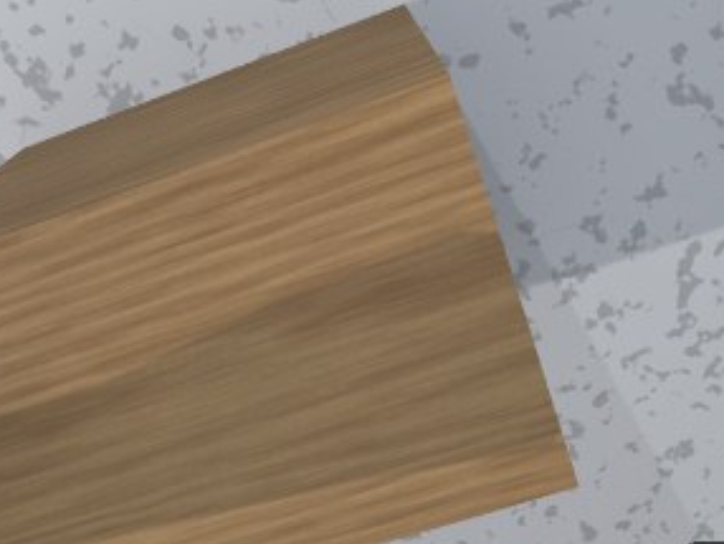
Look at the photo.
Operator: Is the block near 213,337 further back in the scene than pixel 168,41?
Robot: nope
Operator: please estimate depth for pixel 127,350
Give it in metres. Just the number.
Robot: 0.110
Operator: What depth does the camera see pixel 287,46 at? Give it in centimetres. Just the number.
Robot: 17.4
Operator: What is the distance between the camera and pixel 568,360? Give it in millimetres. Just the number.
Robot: 198
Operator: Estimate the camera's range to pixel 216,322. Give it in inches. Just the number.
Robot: 4.3
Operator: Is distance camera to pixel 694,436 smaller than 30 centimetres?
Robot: yep
